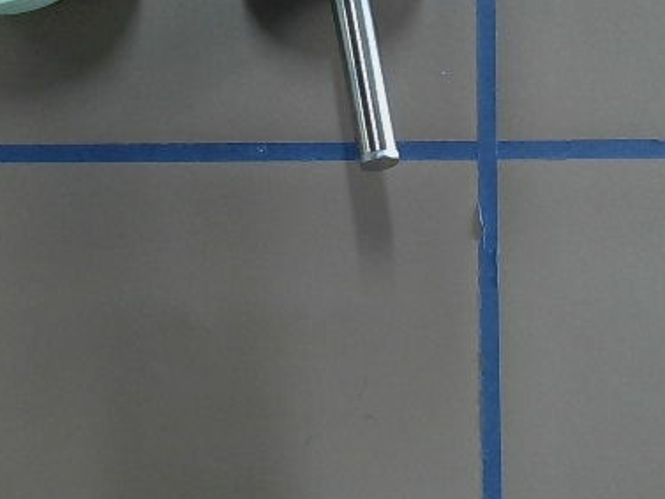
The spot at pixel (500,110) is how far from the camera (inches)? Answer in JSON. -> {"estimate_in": 16.9}
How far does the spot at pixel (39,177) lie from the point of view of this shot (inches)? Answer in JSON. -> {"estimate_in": 17.0}
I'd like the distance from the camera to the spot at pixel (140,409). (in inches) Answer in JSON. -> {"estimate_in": 16.4}
